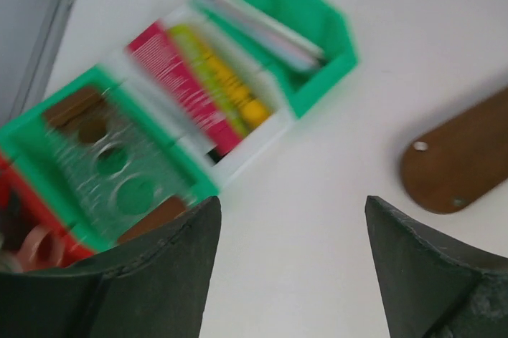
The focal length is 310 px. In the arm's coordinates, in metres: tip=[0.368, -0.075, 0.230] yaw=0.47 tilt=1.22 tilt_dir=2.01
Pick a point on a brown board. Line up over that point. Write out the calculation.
Brown board: at (465, 157)
Spot straight below the gripper: (279, 246)
Error right in the picture ≈ 0.225 m
Error up in the picture ≈ 0.103 m
Picture right, in the arm's axes = (cos(yaw), sin(yaw)) = (cos(0.47), sin(0.47)) = (0.892, 0.453)
Picture up, in the arm's axes = (-sin(yaw), cos(yaw)) = (-0.453, 0.892)
Move = error right · picture right + error up · picture up = 0.225 · (0.892, 0.453) + 0.103 · (-0.453, 0.892) = (0.154, 0.194) m
Target = tip + move = (0.368, -0.075) + (0.154, 0.194) = (0.522, 0.119) m
Length of the move = √(0.154² + 0.194²) = 0.248 m
Already lined up (within 0.02 m)? 0.248 ≥ 0.02, so no
